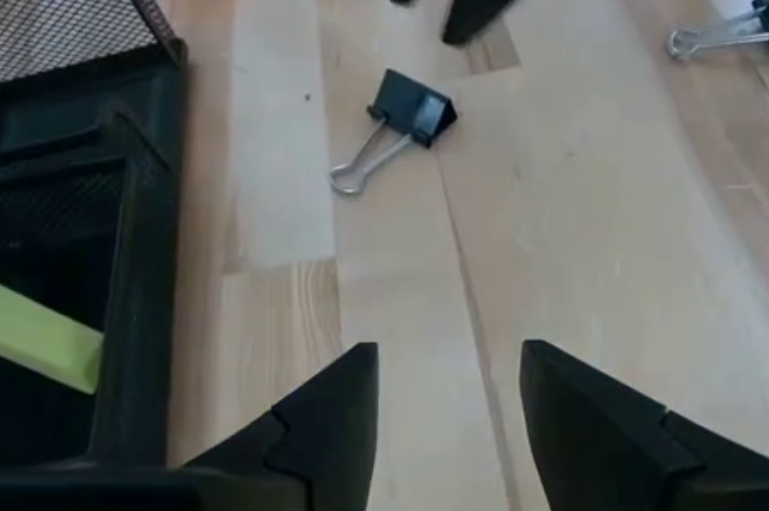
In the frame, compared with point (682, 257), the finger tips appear lower.
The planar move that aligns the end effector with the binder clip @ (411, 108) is 7 millimetres left and 42 millimetres up.
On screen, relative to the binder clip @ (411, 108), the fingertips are lower.
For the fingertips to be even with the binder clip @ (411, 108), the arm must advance 138 millimetres.
